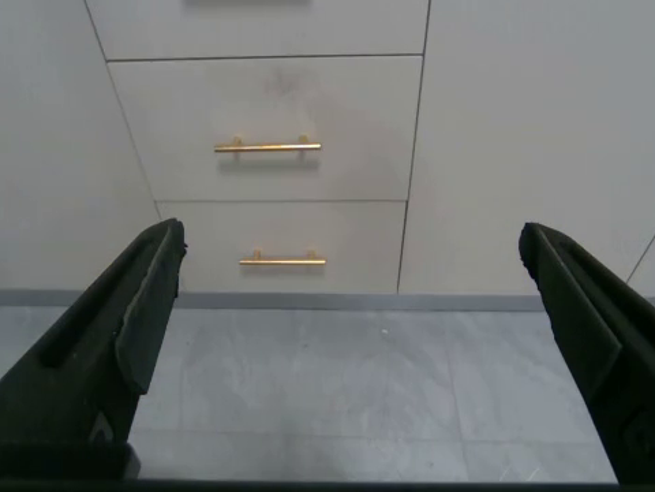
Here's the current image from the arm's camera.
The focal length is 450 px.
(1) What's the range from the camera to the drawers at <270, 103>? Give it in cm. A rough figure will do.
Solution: Roughly 59 centimeters from the viewpoint.
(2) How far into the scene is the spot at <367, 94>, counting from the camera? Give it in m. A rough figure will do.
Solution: The depth is 0.58 meters.
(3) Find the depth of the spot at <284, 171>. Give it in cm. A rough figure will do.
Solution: Estimated at 67 centimeters.
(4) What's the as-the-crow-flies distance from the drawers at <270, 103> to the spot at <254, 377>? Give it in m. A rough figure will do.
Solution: Looks like 0.51 meters.
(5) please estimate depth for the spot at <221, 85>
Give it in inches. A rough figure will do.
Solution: Roughly 23 inches.
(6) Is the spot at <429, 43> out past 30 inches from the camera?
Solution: no
